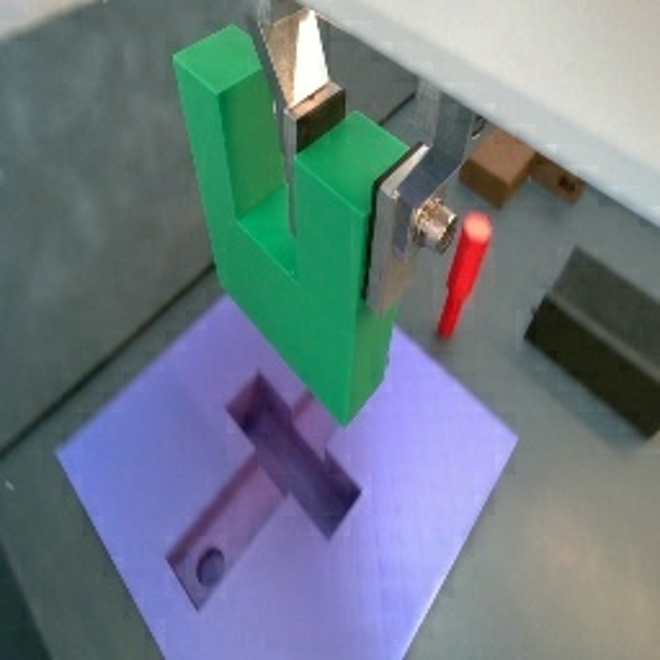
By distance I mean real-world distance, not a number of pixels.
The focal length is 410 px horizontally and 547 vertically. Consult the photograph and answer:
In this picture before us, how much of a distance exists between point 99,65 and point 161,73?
53 mm

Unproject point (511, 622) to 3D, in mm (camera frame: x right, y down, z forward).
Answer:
(132, 151, 278)

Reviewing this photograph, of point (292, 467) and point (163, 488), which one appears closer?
point (163, 488)

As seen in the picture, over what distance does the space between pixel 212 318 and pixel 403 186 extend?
0.245m

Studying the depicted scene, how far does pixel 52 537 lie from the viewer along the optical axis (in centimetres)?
30.0

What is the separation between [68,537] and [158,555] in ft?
0.348

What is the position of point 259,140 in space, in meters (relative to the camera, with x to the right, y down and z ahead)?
(-0.027, -0.062, 0.172)

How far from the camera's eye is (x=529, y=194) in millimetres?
491

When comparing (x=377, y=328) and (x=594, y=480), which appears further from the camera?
(x=594, y=480)

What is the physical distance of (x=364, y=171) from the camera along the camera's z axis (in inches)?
5.08

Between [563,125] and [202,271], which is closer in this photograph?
[563,125]

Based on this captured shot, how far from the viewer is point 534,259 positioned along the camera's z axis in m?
0.440

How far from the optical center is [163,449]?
27.7 cm

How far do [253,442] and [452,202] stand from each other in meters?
0.319

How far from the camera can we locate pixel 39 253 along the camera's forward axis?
0.336m

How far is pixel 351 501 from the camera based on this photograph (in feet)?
0.948

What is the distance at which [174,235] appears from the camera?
397mm

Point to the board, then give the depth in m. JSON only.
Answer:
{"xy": [413, 542], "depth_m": 0.251}
